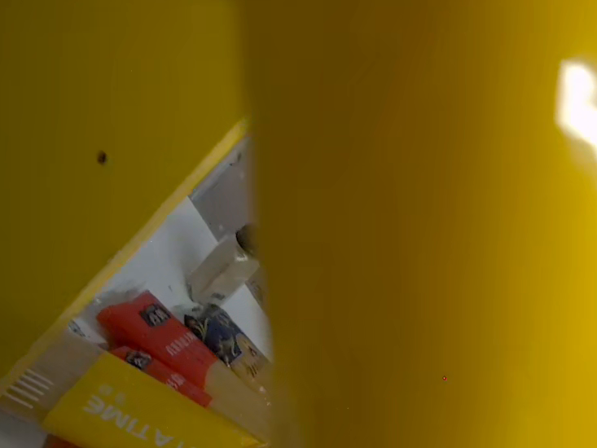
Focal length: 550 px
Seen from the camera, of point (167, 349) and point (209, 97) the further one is point (167, 349).
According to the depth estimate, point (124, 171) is 0.291 m from the camera.
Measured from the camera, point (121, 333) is 0.591 m away.
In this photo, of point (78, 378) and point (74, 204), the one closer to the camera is point (74, 204).
